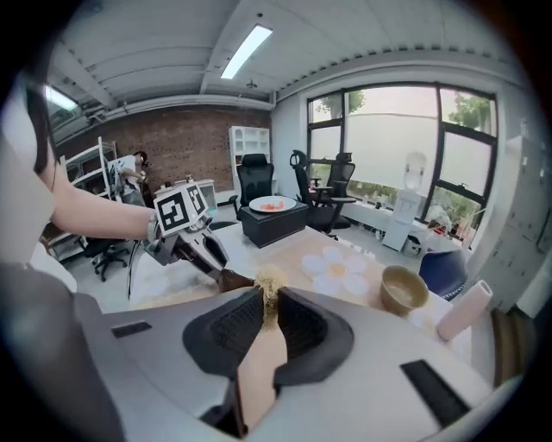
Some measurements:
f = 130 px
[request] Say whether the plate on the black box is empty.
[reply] No, it has something reddish on it.
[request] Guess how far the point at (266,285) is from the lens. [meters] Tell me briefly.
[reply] Looks like 0.11 m.
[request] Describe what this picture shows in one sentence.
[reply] A fisheye view from a gripper shows its dark jaws over a table with a bowl and a pink cylindrical object, a person's arm with a marker-tagged device on the left, and an office with black chairs and large windows behind.
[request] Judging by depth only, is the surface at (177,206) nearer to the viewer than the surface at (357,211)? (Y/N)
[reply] Y
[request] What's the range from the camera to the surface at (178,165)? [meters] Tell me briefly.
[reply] I'd say 2.32 m.
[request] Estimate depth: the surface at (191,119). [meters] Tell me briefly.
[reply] Roughly 2.07 m.
